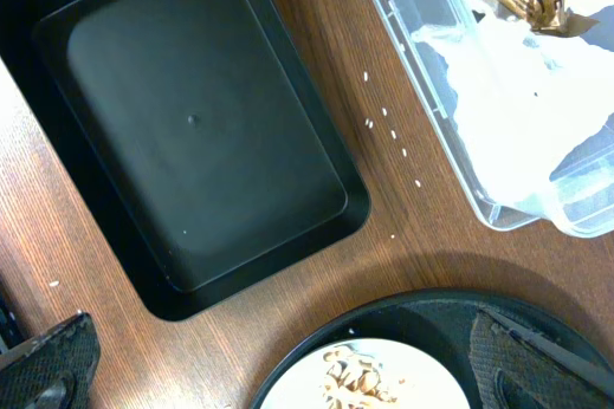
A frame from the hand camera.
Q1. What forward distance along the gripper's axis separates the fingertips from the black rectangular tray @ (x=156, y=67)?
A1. 25.2 cm

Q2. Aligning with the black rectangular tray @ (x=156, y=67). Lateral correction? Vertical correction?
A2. 10.5 cm left, 3.1 cm up

